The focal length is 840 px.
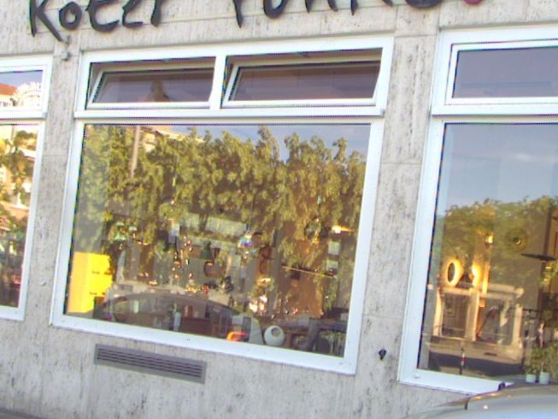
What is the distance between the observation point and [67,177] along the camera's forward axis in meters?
8.26

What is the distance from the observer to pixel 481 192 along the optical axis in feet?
48.5

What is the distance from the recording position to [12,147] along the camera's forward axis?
51.9 feet

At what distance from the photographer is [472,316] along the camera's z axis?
2045 cm

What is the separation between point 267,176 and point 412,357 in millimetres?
11763

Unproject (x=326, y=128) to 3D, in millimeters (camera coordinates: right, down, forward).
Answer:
(400, -648, 7317)

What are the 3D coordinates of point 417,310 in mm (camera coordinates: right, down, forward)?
(1050, 744, 6413)

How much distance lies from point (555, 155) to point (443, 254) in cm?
533

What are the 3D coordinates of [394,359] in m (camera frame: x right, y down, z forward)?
(0.88, 1.10, 6.36)

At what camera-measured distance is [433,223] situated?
21.2ft

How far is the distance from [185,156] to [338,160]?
17.7 ft

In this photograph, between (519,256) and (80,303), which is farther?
(519,256)

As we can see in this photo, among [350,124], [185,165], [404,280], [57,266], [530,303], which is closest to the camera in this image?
[404,280]

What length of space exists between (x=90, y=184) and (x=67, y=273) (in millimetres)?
924

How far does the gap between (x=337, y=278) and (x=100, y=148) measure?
54.7ft

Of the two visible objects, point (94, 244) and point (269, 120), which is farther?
point (94, 244)

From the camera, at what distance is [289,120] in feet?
23.4

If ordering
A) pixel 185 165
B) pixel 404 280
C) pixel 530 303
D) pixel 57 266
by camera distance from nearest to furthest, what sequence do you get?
pixel 404 280
pixel 57 266
pixel 530 303
pixel 185 165

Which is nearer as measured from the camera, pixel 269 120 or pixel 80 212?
pixel 269 120

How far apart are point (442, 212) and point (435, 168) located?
1.35 ft

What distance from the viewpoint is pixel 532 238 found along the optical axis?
1138cm

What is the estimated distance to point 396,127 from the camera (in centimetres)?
667

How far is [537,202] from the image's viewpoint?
37.6ft
